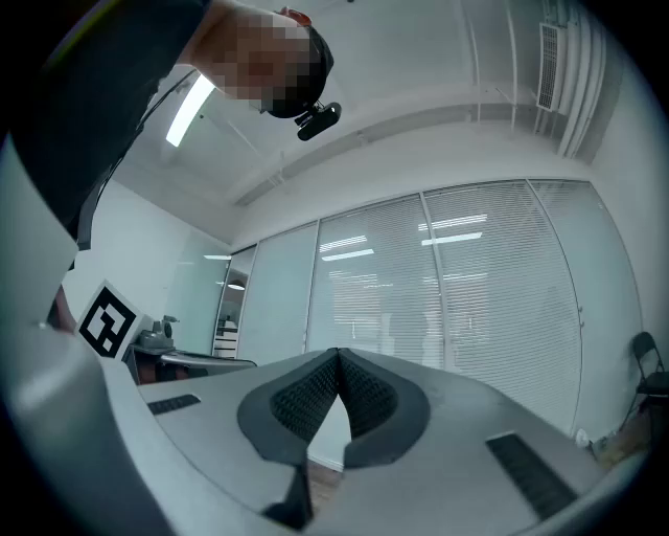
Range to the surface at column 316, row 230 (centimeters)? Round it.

154 cm.

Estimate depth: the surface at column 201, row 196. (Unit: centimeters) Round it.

204 cm.

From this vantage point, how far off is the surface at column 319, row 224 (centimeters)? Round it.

155 cm.

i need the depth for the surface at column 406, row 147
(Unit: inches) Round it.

57 in.

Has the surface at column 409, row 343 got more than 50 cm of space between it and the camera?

Yep.

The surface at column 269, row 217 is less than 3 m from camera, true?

Yep.

